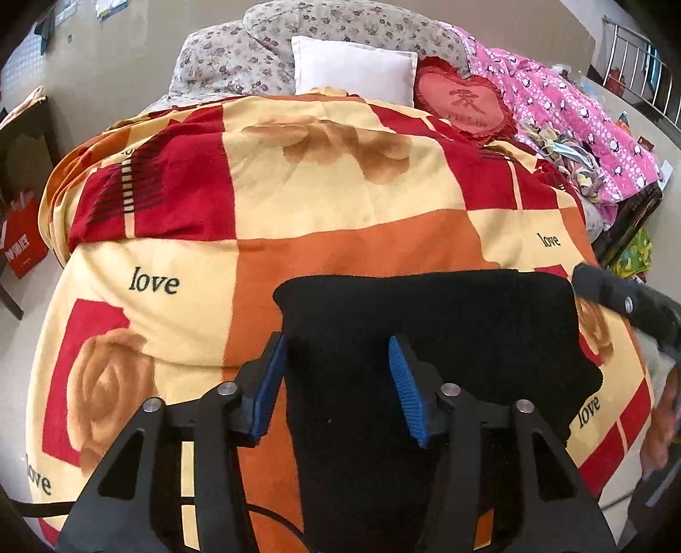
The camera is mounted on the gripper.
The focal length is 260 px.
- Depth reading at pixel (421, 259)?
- Roughly 228mm
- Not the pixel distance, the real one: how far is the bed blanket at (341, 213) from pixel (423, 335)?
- Roughly 160mm
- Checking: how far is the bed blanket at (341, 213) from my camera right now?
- Roughly 252mm
